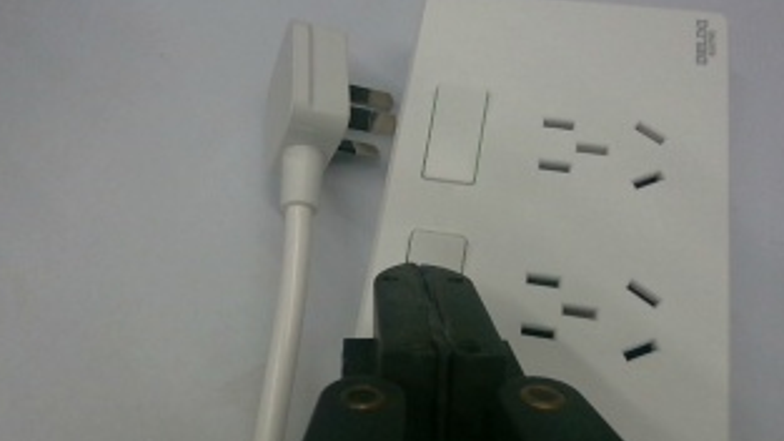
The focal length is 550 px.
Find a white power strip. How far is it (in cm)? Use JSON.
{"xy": [557, 191], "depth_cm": 13.6}
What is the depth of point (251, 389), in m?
0.154
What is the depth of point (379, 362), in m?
0.079
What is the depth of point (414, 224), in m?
0.137
